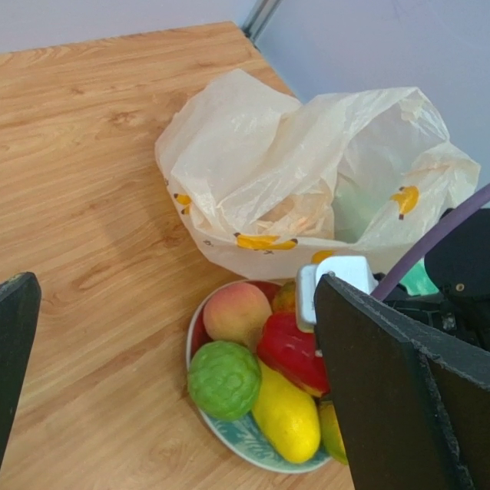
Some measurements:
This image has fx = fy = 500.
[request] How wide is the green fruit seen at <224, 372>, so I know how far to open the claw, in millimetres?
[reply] 68 millimetres
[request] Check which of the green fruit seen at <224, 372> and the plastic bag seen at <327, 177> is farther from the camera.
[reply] the plastic bag
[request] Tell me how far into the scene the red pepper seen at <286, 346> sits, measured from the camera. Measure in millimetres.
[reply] 450 millimetres
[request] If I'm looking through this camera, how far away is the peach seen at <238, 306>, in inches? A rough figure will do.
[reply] 20 inches
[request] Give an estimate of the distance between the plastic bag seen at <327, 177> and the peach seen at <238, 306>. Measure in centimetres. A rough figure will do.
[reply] 17 centimetres
